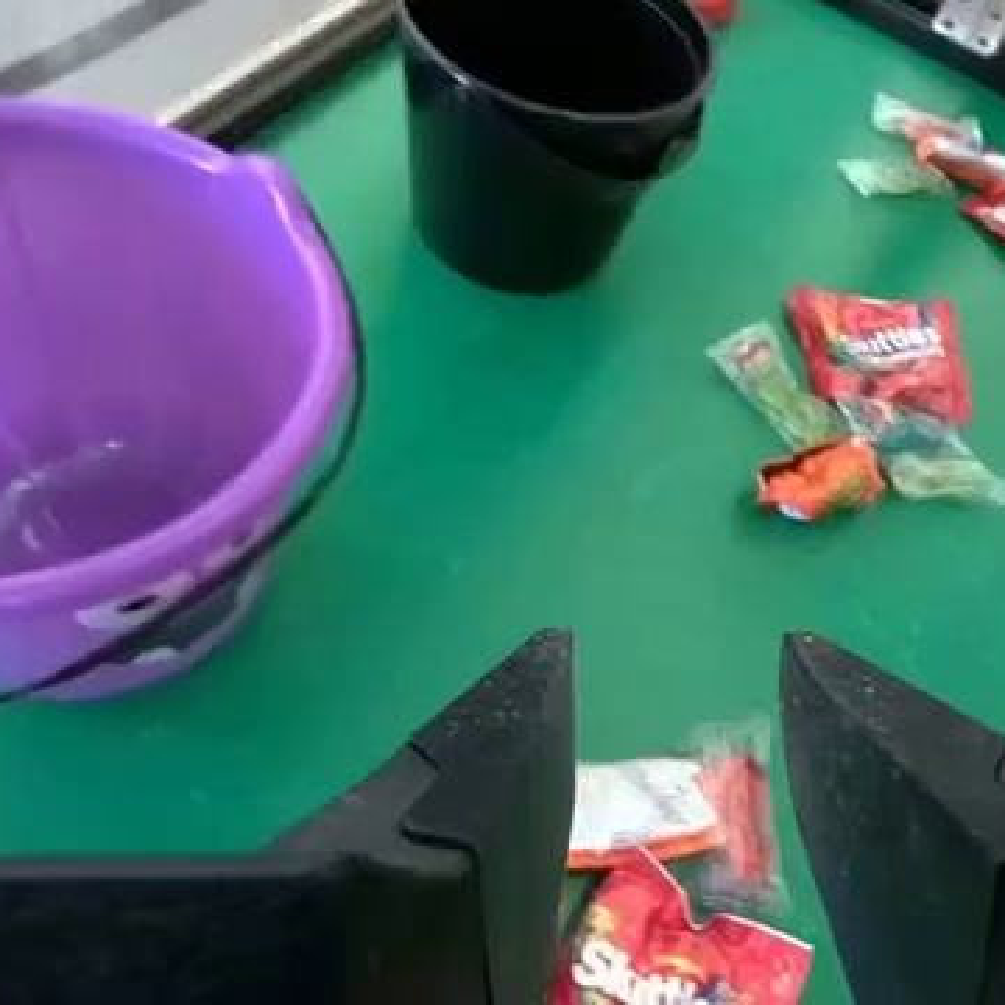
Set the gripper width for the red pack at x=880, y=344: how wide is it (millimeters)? Looks like 87 millimeters.
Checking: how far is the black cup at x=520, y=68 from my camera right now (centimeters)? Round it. Its depth is about 48 centimeters.
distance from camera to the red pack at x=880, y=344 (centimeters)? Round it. Looks like 48 centimeters.
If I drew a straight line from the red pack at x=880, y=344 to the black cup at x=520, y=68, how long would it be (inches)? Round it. I'd say 9 inches.
